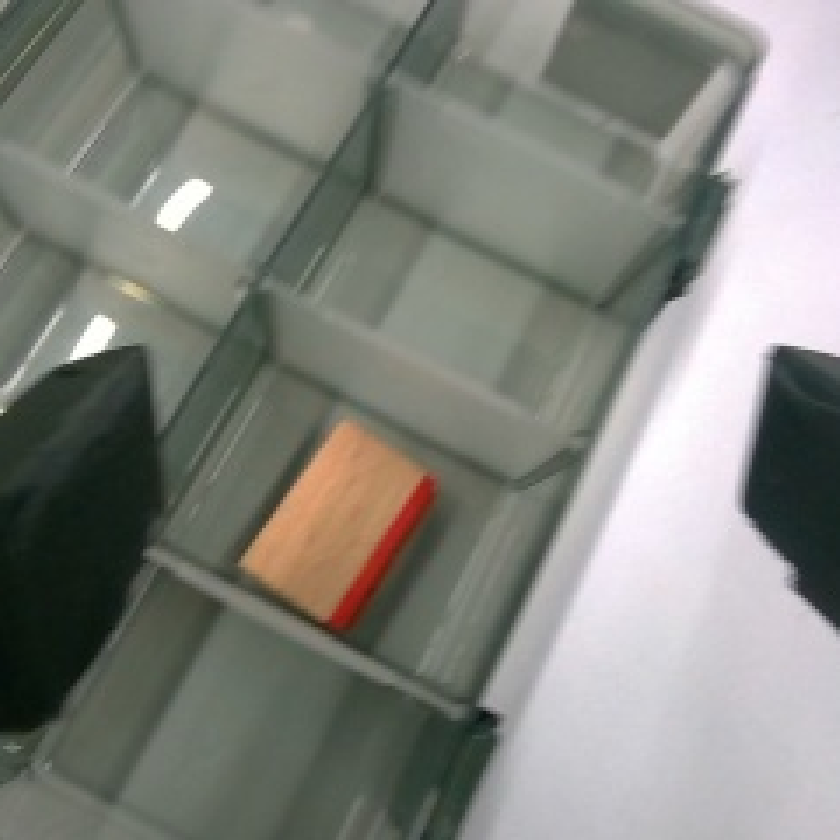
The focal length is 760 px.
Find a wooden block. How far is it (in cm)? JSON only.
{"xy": [323, 551], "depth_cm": 14.7}
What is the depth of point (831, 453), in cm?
8.2
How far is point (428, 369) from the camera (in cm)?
13.2
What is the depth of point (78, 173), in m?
0.176
